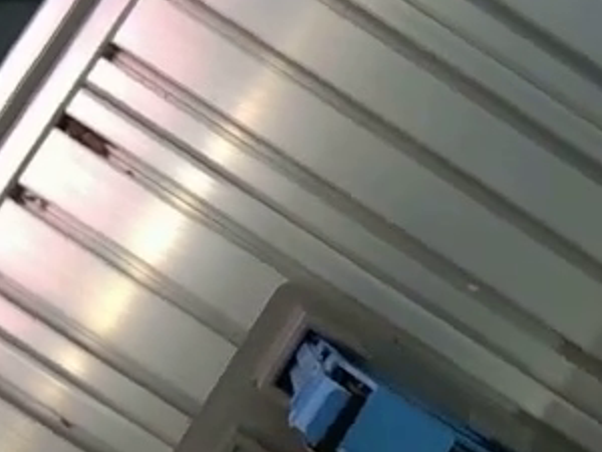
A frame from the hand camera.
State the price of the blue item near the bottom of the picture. I can't tell the price of the blue item from the photo.
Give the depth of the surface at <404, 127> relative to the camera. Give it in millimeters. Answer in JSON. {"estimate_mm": 385}
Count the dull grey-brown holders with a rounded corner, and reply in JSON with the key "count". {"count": 1}
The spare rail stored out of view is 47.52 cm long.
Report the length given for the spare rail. The spare rail is 47.52 cm long.
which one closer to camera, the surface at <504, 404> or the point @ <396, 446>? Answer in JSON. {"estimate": "point @ <396, 446>"}
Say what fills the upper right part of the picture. It is a shiny, silvery metal surface with long parallel grooves.
